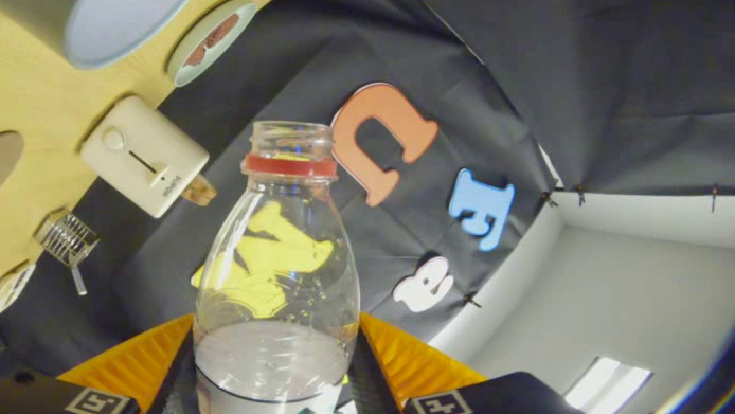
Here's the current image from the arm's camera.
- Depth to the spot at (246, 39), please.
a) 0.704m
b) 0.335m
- a) 0.704m
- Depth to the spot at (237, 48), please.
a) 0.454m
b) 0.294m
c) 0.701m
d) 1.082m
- c) 0.701m
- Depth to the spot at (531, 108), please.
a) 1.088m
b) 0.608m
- a) 1.088m
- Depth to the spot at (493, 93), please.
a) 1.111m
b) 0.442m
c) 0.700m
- a) 1.111m
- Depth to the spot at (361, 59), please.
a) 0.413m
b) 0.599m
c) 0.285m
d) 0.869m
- d) 0.869m
